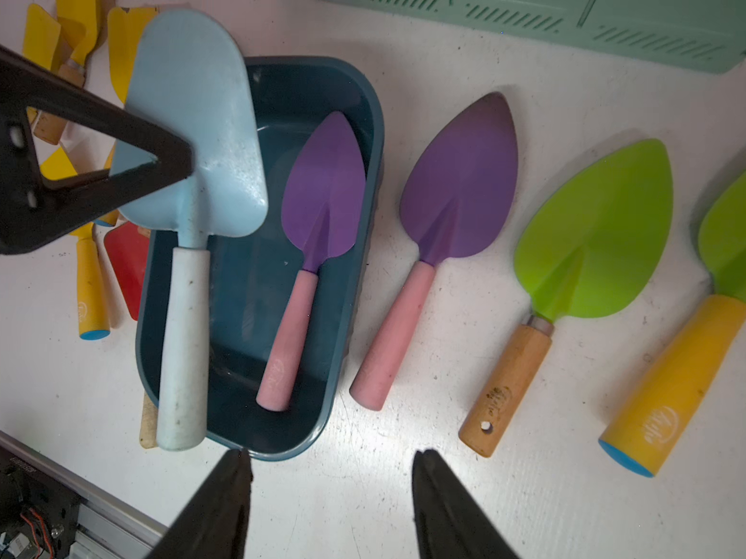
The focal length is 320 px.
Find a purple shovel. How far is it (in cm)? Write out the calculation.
Position in the image: (459, 189)
Edge pixels: (351, 386), (508, 108)
Apparent size = sqrt((508 - 351)^2 + (386 - 108)^2) = 319 px
Actual size ≈ 20.8 cm
Distance from the camera = focal length * actual size / apparent size = 320 * 20.8 / 319 = 20.9 cm
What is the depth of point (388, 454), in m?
0.253
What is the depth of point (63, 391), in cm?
37.6
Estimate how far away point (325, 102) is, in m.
0.241
